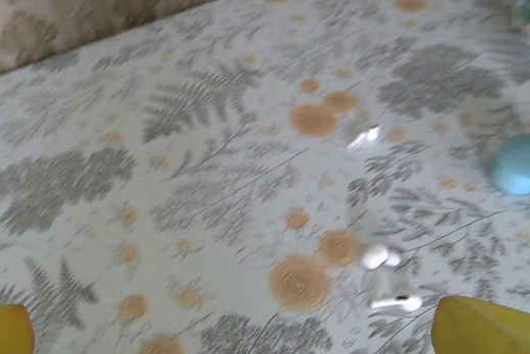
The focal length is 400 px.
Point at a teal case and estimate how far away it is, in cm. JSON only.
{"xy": [520, 162], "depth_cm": 31.1}
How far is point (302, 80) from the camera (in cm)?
43.5
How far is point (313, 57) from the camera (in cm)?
46.3
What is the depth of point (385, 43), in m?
0.477
